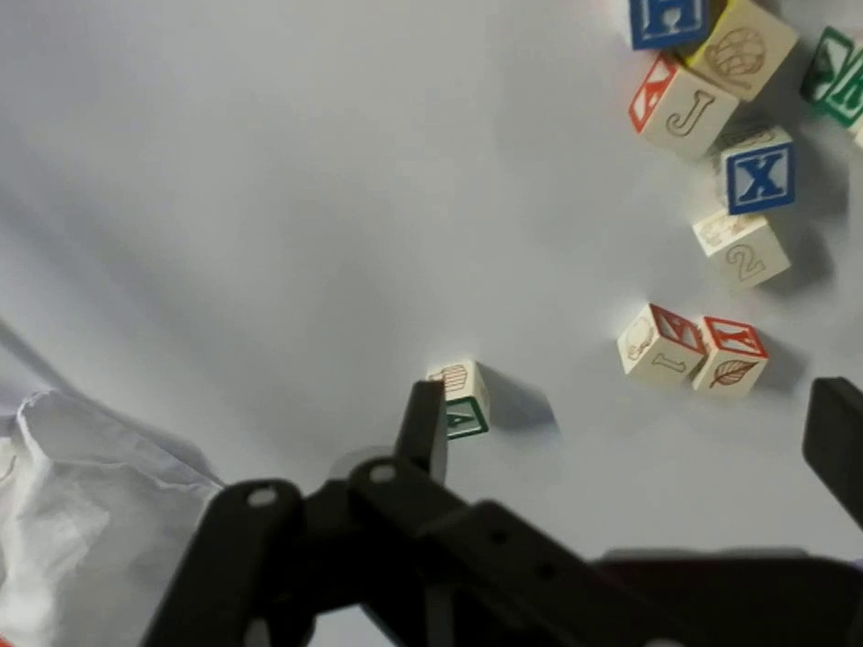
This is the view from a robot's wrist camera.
**Question:** Does the pale wooden cube at (680, 109) exceed the width that fits between gripper fingers opened to 20 millimeters? Answer yes or no.
**Answer:** Yes

**Question:** i want the yellow-sided cube at (738, 59) where the pale wooden cube at (680, 109) is. how far left/right, up/down and forward/back in camera terms? Report lengths in mm.
**Answer:** 19 millimeters left; 16 millimeters down; 11 millimeters forward

